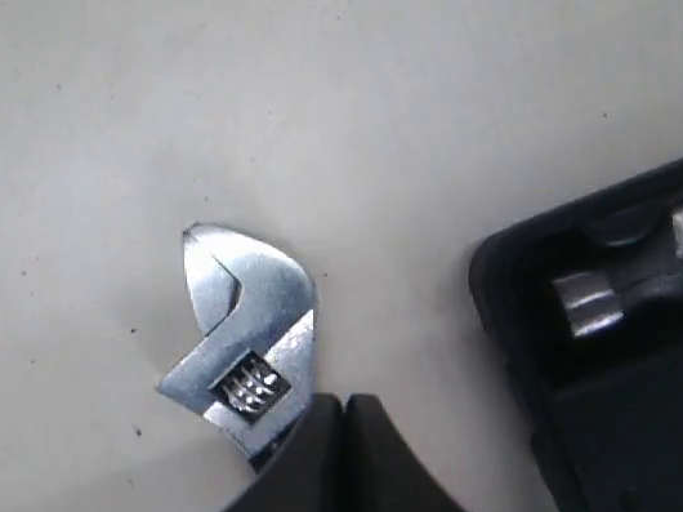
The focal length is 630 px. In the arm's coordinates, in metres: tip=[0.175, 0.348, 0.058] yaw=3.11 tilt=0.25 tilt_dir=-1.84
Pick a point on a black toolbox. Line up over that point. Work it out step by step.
Black toolbox: pixel (637, 426)
Spot straight below the gripper: (315, 377)
Gap right in the image ~ 0.076 m
Gap up in the image ~ -0.004 m
Image right, in the arm's axes = (cos(yaw), sin(yaw)) = (cos(3.11), sin(3.11)) = (-1.000, 0.032)
Image up, in the arm's axes = (-sin(yaw), cos(yaw)) = (-0.032, -1.000)
Move = gap right * image right + gap up * image up = 0.076 * (-1.000, 0.032) + (-0.004) * (-0.032, -1.000) = (-0.076, 0.006) m
Goal = tip + move = (0.175, 0.348) + (-0.076, 0.006) = (0.099, 0.354) m
Distance to move = sqrt((-0.076)**2 + 0.006**2) = 0.076 m
Lined up before moving (within 0.02 m)? 0.076 >= 0.02, so no
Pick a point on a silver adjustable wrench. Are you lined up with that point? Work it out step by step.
Silver adjustable wrench: pixel (242, 337)
Spot straight below the gripper: (315, 377)
Gap right in the image ~ -0.020 m
Gap up in the image ~ 0.011 m
Image right, in the arm's axes = (cos(yaw), sin(yaw)) = (cos(3.11), sin(3.11)) = (-1.000, 0.032)
Image up, in the arm's axes = (-sin(yaw), cos(yaw)) = (-0.032, -1.000)
Move = gap right * image right + gap up * image up = -0.020 * (-1.000, 0.032) + 0.011 * (-0.032, -1.000) = (0.020, -0.012) m
Goal = tip + move = (0.175, 0.348) + (0.020, -0.012) = (0.195, 0.336) m
Distance to move = sqrt(0.020**2 + (-0.012)**2) = 0.023 m
Lined up (within 0.02 m)? 0.023 >= 0.02, so no
